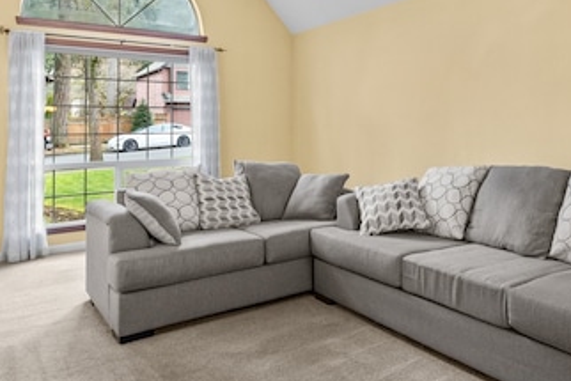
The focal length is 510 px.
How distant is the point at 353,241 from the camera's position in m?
3.12

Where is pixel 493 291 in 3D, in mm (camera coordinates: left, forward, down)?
(-915, 2192, 438)

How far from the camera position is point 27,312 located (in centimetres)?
351

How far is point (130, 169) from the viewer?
5.53 m

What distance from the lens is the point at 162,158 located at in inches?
224

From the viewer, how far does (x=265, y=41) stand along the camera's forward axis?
6.03 meters

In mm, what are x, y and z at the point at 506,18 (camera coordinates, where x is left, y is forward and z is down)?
(-1679, 3634, -1306)

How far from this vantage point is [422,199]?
11.0 feet

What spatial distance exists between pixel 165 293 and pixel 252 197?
3.76 feet

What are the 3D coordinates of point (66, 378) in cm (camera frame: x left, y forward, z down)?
(100, 258, 86)

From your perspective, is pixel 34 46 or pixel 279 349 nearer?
pixel 279 349

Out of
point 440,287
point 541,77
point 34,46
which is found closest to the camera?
point 440,287

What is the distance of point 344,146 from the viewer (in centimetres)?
546

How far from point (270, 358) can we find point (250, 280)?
73 cm

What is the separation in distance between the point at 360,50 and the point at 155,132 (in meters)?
2.37

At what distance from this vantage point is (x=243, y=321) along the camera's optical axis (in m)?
3.15

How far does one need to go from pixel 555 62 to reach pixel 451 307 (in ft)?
6.67

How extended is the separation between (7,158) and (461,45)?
404 centimetres

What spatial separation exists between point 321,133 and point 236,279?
2.89 meters

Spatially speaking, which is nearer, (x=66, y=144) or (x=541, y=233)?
(x=541, y=233)

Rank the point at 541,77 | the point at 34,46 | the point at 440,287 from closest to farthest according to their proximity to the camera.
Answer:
the point at 440,287, the point at 541,77, the point at 34,46

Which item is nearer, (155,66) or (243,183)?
(243,183)

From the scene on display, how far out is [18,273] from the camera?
444 cm
